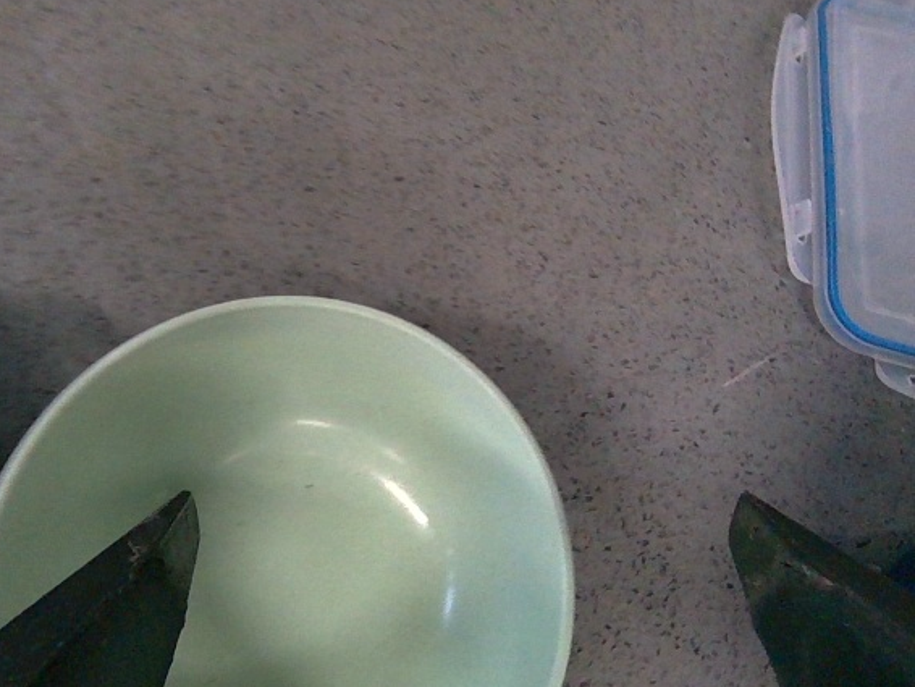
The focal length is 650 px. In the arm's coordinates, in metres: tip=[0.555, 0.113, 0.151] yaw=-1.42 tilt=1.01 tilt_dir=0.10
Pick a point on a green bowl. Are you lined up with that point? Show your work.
Green bowl: at (382, 598)
Where the gripper would land, going straight down: (395, 595)
Offset right in the image ~ -0.004 m
Offset up in the image ~ 0.000 m
Image right, in the arm's axes = (cos(yaw), sin(yaw)) = (cos(-1.42), sin(-1.42)) = (0.150, -0.989)
Image up, in the arm's axes = (-sin(yaw), cos(yaw)) = (0.989, 0.150)
Move = offset right * image right + offset up * image up = -0.004 * (0.150, -0.989) + 0.000 * (0.989, 0.150) = (-0.001, 0.004) m
Target = tip + move = (0.555, 0.113) + (-0.001, 0.004) = (0.554, 0.117) m
Length of the move = sqrt((-0.001)**2 + 0.004**2) = 0.004 m
Lined up (within 0.02 m)? 0.004 < 0.02, so yes
